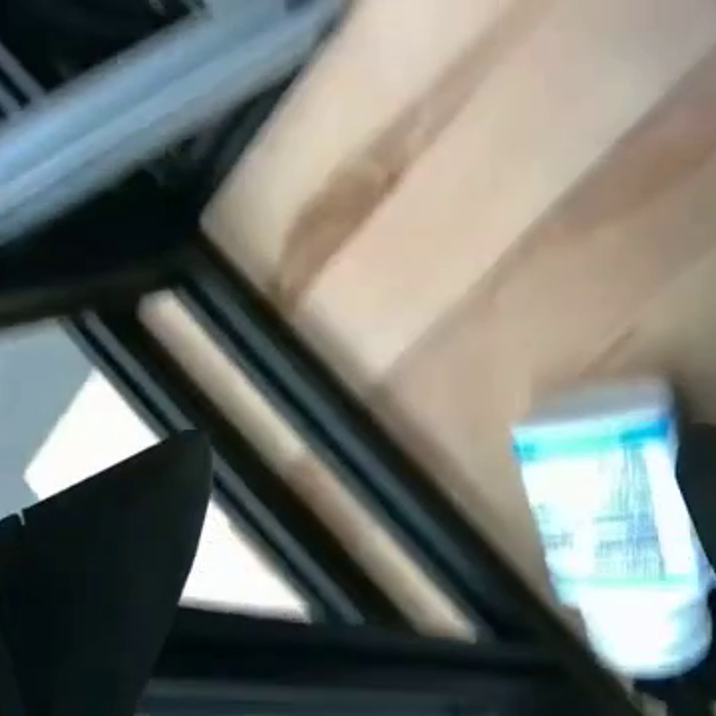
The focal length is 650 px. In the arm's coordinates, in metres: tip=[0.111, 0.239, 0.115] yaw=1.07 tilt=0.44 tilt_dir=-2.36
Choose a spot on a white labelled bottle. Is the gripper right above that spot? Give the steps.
White labelled bottle: pixel (613, 541)
Spot straight below the gripper: (589, 326)
Offset right in the picture ~ 0.017 m
Offset up in the picture ~ -0.061 m
Picture right, in the arm's axes = (cos(yaw), sin(yaw)) = (cos(1.07), sin(1.07)) = (0.480, 0.877)
Picture up, in the arm's axes = (-sin(yaw), cos(yaw)) = (-0.877, 0.480)
Move = offset right * picture right + offset up * picture up = 0.017 * (0.480, 0.877) + (-0.061) * (-0.877, 0.480) = (0.062, -0.014) m
New position = tip + move = (0.111, 0.239) + (0.062, -0.014) = (0.173, 0.225) m
Length of the move = sqrt(0.062**2 + (-0.014)**2) = 0.064 m
Lined up (within 0.02 m)? 0.064 >= 0.02, so no
